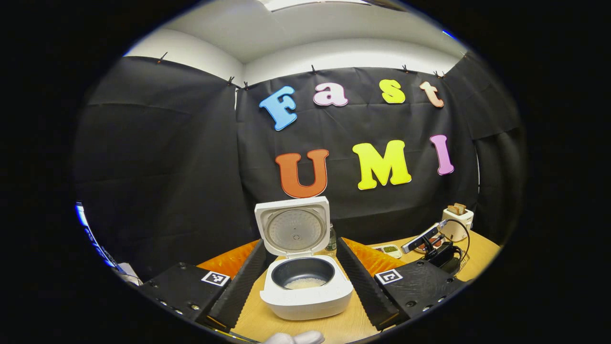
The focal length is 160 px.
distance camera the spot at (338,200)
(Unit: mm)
788 mm
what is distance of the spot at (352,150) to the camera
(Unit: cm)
79.9 cm
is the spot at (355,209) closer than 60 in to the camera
Yes
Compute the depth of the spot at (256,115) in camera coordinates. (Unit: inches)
36.2 in
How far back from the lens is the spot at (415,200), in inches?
27.5 in
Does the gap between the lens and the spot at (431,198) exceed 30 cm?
Yes
